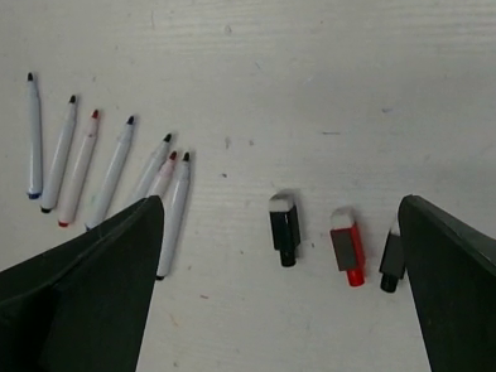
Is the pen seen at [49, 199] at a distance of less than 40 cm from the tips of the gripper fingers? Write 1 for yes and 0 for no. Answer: 1
